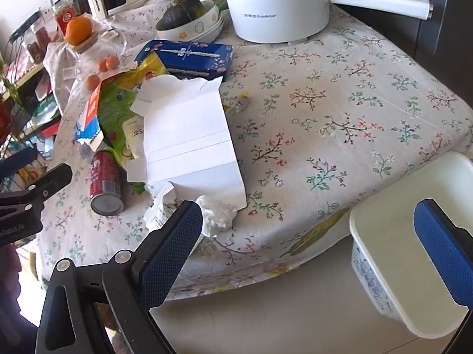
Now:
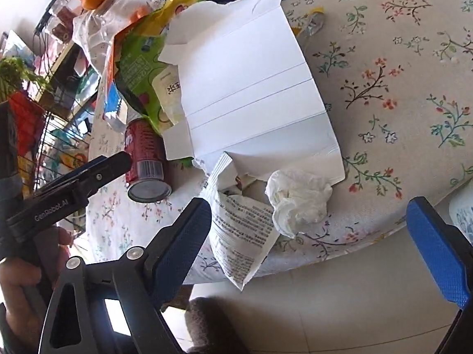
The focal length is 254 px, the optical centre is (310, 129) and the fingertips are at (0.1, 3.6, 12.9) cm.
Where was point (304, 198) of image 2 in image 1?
[218, 213]
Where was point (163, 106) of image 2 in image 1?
[129, 144]
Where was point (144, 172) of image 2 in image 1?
[107, 188]
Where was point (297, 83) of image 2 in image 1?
[221, 142]
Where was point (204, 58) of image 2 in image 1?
[162, 115]
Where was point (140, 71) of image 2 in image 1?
[112, 114]
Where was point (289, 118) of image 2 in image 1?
[213, 164]
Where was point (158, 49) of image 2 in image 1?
[128, 100]
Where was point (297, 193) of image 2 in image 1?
[214, 209]
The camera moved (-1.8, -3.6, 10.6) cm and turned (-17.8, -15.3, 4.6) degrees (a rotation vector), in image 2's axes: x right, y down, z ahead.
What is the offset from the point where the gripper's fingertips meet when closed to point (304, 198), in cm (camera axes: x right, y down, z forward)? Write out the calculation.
Same point in image 1: (218, 213)
Lens distortion: too large to triangulate
Depth by eye ≈ 16.7 cm
Right of the camera = (x - centre x) * depth / focal length = (304 - 310) * 16.7 / 254 = -0.4 cm
Down from the camera = (y - centre y) * depth / focal length = (198 - 129) * 16.7 / 254 = 4.5 cm
Offset = (right, down, depth) - fingertips = (-0.4, 4.5, 16.7) - (0.1, 3.6, 12.9) = (-0.5, 0.9, 3.8) cm
Would closing now pinch that exact spot? no
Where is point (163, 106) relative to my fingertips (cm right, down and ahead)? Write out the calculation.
Same point in image 1: (129, 144)
Lens distortion: too large to triangulate
Depth by eye ≈ 21.8 cm
Right of the camera ≈ -14.3 cm
Down from the camera ≈ -2.3 cm
Offset = (right, down, depth) - fingertips = (-14.3, -2.3, 21.8) - (0.1, 3.6, 12.9) = (-14.4, -5.9, 8.9) cm
Would closing now pinch that exact spot? no
